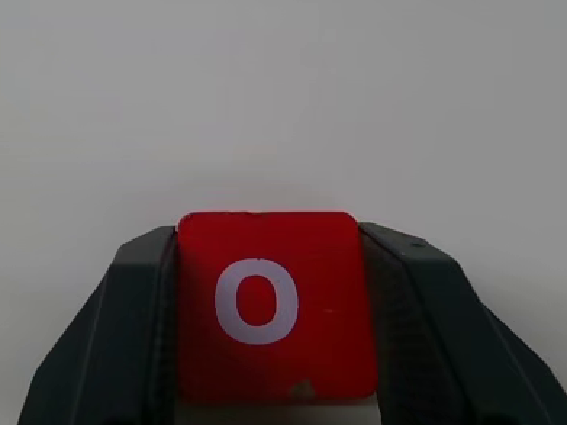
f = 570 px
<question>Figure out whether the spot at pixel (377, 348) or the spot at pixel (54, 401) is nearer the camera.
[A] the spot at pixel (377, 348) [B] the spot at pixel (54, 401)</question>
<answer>[B]</answer>
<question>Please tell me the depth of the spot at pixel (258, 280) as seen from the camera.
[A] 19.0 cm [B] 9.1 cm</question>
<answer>[B]</answer>
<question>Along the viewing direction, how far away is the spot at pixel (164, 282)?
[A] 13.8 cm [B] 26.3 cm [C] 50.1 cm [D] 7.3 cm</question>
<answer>[D]</answer>
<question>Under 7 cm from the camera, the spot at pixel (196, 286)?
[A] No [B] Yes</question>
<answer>[A]</answer>
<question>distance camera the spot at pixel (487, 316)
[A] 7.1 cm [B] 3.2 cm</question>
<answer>[A]</answer>
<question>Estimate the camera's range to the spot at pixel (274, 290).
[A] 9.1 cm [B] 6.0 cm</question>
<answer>[A]</answer>
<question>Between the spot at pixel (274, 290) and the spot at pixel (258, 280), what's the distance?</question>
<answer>0.3 cm</answer>
